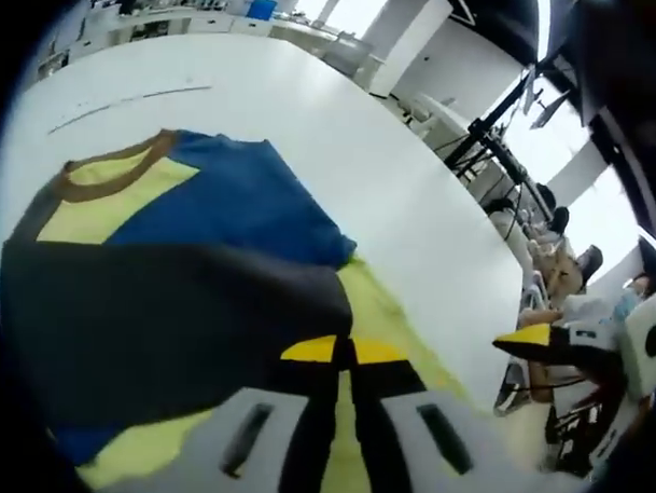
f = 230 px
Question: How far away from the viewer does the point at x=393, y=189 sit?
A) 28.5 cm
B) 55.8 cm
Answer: A

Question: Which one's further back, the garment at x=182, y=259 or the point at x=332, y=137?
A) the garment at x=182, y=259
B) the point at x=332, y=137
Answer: B

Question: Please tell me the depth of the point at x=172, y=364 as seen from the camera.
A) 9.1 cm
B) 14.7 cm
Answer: A

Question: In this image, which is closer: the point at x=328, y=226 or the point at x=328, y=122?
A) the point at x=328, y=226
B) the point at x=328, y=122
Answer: A

